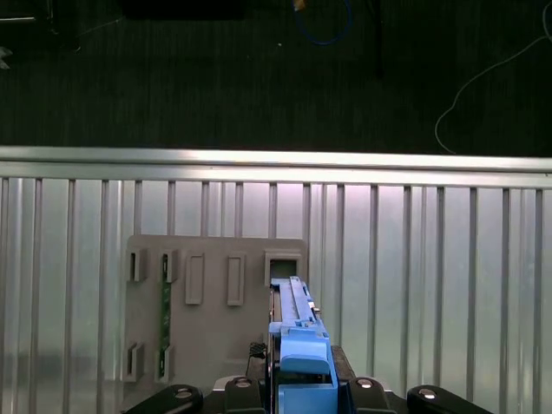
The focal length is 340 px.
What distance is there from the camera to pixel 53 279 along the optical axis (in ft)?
1.308

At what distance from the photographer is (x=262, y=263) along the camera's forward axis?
392 mm

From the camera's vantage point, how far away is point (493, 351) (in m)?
0.404

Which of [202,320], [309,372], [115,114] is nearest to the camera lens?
[309,372]

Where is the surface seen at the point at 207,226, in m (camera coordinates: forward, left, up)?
(0.401, 0.080, -0.023)

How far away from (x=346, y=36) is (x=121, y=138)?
883mm

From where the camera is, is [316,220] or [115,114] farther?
[115,114]

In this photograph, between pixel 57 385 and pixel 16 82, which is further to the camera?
pixel 16 82

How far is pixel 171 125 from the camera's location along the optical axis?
1211 millimetres

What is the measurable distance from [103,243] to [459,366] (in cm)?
44.7

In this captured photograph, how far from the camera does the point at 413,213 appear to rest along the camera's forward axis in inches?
16.03

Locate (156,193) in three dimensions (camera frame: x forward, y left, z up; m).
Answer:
(0.402, 0.140, 0.015)

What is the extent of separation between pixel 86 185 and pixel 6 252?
4.82 inches

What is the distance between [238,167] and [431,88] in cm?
109.7

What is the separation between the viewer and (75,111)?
121.2 centimetres

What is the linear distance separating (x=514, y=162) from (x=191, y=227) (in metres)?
0.391

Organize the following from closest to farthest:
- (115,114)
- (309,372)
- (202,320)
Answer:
(309,372)
(202,320)
(115,114)

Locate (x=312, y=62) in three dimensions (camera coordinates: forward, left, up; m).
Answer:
(1.225, -0.128, 0.513)

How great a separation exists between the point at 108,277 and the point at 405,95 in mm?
1169

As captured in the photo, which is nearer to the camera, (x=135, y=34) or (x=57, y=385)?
(x=57, y=385)

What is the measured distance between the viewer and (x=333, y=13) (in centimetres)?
123.4

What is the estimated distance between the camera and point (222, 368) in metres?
0.388

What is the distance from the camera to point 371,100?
1227 millimetres
